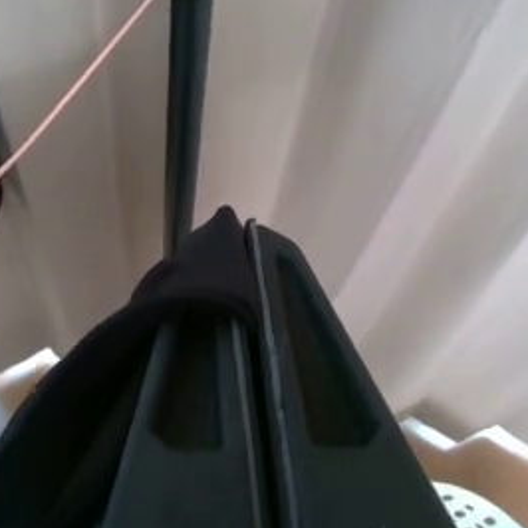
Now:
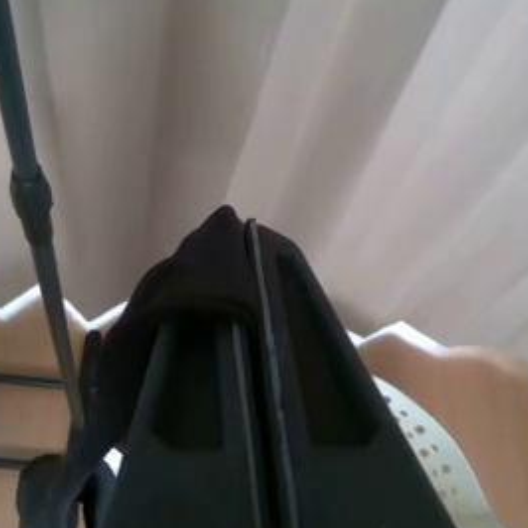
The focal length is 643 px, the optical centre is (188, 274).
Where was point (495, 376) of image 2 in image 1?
out of view
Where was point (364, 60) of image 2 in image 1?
[499, 188]
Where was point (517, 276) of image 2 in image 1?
out of view
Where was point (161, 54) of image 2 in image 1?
[292, 173]
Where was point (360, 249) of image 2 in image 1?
[463, 354]
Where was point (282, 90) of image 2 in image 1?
[408, 209]
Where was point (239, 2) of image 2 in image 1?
[380, 133]
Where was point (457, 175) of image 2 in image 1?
out of view
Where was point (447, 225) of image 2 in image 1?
out of view
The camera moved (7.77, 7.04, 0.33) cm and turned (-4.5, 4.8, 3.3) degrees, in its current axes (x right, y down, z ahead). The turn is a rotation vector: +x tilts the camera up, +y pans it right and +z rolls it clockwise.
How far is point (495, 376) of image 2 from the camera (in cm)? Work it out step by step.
Same point in image 1: out of view, so can't triangulate
Depth: about 139.3 cm
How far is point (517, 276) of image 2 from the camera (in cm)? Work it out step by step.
Same point in image 1: out of view, so can't triangulate
Depth: about 122.7 cm
